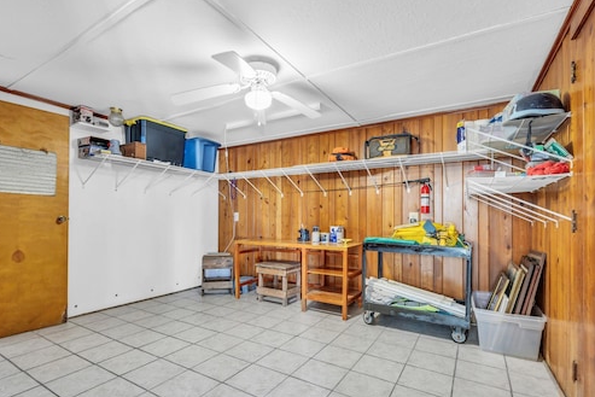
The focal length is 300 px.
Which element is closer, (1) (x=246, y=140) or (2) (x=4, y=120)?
(2) (x=4, y=120)

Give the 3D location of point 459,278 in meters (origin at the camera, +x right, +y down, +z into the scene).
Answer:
(1.72, 0.87, 3.29)

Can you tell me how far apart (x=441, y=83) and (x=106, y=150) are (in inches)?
133

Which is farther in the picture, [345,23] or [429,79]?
[429,79]

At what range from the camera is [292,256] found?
14.5ft

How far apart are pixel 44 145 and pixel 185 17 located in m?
2.30

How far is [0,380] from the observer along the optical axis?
6.17 ft

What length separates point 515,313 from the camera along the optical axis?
95.5 inches

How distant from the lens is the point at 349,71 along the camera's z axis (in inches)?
98.3

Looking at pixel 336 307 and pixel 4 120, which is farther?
pixel 336 307

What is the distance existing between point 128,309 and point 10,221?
1532 millimetres

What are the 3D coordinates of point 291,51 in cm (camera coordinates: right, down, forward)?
(-5, -101, 214)

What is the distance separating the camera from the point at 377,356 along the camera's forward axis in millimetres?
2403

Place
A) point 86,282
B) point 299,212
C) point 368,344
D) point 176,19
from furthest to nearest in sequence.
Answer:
point 299,212, point 86,282, point 368,344, point 176,19

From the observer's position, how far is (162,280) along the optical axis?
411cm

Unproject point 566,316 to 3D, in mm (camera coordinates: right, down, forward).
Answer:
(1642, 734, 1905)

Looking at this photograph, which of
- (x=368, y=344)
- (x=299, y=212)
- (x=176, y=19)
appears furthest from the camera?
(x=299, y=212)

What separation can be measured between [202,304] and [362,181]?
8.53ft

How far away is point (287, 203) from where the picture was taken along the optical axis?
4.46m

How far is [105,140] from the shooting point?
3.20 metres

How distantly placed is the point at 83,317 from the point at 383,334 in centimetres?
320

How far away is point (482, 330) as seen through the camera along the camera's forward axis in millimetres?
2549

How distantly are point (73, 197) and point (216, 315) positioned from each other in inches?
80.9
